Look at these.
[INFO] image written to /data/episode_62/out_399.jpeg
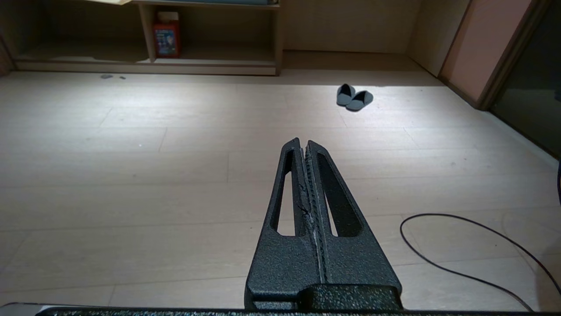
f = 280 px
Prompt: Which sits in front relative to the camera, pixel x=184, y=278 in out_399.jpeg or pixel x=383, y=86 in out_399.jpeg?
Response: pixel x=184, y=278 in out_399.jpeg

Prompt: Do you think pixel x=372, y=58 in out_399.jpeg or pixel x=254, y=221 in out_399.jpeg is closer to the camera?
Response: pixel x=254, y=221 in out_399.jpeg

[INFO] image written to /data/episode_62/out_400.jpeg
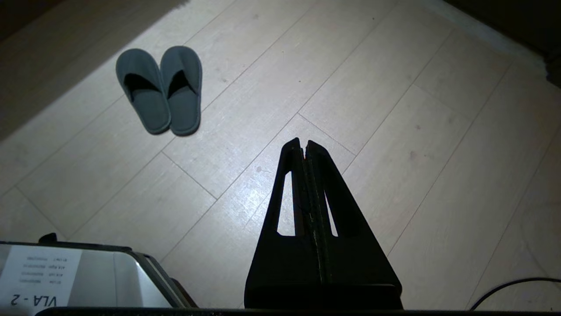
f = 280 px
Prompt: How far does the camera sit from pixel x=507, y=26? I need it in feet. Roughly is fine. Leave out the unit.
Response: 3

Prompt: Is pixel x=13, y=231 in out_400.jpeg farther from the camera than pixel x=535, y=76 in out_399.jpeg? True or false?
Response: False

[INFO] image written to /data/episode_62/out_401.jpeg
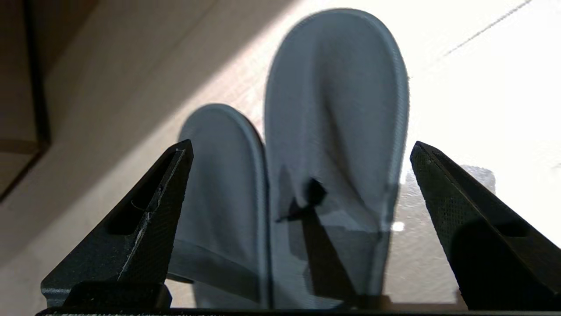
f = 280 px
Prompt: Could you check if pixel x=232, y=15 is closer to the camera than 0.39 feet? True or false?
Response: False

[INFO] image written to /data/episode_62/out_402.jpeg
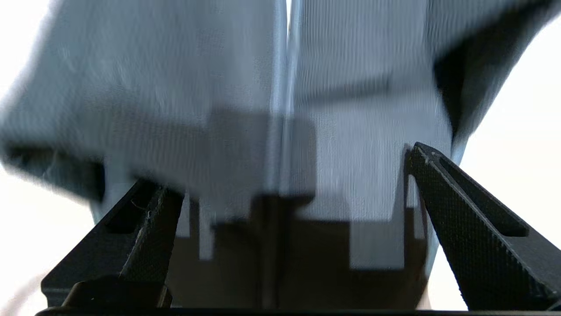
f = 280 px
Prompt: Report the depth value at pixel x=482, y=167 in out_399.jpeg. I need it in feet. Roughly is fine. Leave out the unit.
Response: 4

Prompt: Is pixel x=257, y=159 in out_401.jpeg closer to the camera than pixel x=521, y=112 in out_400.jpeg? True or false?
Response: True

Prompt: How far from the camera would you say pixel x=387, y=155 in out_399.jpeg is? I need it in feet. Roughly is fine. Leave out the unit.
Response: 4

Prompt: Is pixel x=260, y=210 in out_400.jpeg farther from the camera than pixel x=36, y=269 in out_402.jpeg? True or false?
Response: True

